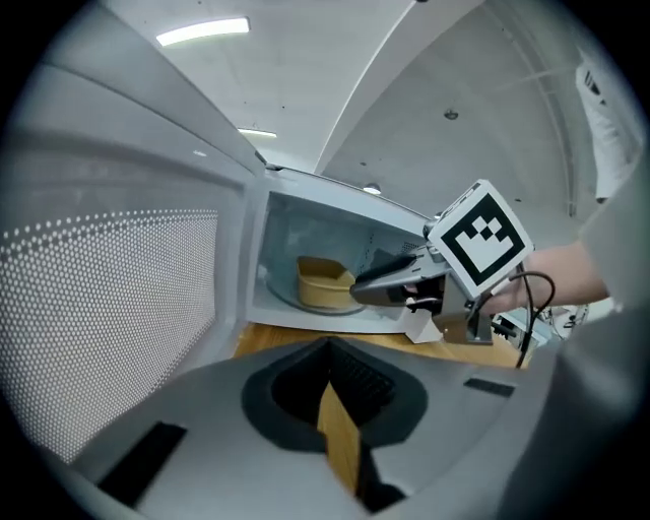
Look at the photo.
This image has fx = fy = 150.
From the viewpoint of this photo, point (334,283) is three hundred fifty millimetres away.
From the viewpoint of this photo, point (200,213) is eighty-eight millimetres away.
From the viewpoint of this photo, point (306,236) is four hundred sixty-two millimetres away.
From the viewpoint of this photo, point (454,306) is one hundred five millimetres away.
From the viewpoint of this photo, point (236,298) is one hundred sixty-six millimetres away.
